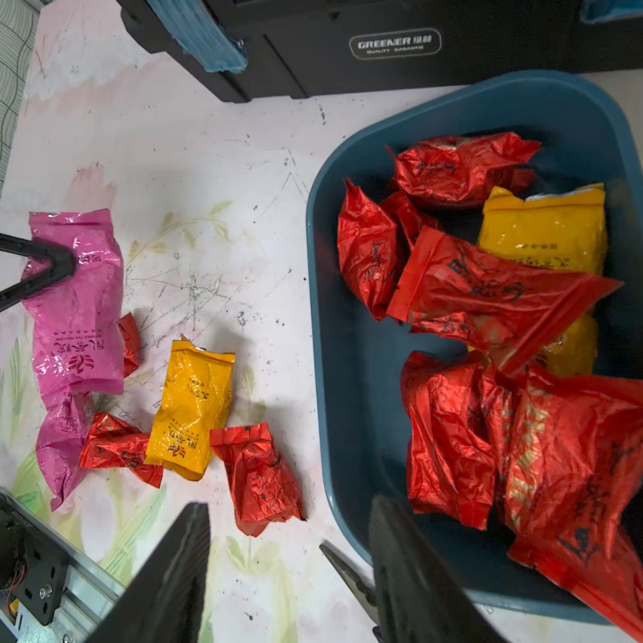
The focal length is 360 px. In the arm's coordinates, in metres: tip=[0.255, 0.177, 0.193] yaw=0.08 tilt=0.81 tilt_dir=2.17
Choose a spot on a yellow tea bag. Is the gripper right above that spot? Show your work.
Yellow tea bag: pixel (196, 391)
Spot straight below the gripper: (405, 446)
Error right in the picture ~ -0.162 m
Error up in the picture ~ 0.034 m
Picture right, in the arm's axes = (cos(yaw), sin(yaw)) = (cos(0.08), sin(0.08)) = (0.997, 0.080)
Picture up, in the arm's axes = (-sin(yaw), cos(yaw)) = (-0.080, 0.997)
Move = error right * picture right + error up * picture up = -0.162 * (0.997, 0.080) + 0.034 * (-0.080, 0.997) = (-0.164, 0.021) m
New position = tip + move = (0.255, 0.177) + (-0.164, 0.021) = (0.091, 0.198) m
Length of the move = sqrt((-0.164)**2 + 0.021**2) = 0.165 m
Lined up (within 0.02 m)? 0.165 >= 0.02, so no
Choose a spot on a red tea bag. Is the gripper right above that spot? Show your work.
Red tea bag: pixel (260, 476)
Spot straight below the gripper: (405, 446)
Error right in the picture ~ -0.104 m
Error up in the picture ~ -0.025 m
Picture right, in the arm's axes = (cos(yaw), sin(yaw)) = (cos(0.08), sin(0.08)) = (0.997, 0.080)
Picture up, in the arm's axes = (-sin(yaw), cos(yaw)) = (-0.080, 0.997)
Move = error right * picture right + error up * picture up = -0.104 * (0.997, 0.080) + (-0.025) * (-0.080, 0.997) = (-0.102, -0.033) m
New position = tip + move = (0.255, 0.177) + (-0.102, -0.033) = (0.153, 0.144) m
Length of the move = sqrt((-0.102)**2 + (-0.033)**2) = 0.107 m
Lined up (within 0.02 m)? 0.107 >= 0.02, so no
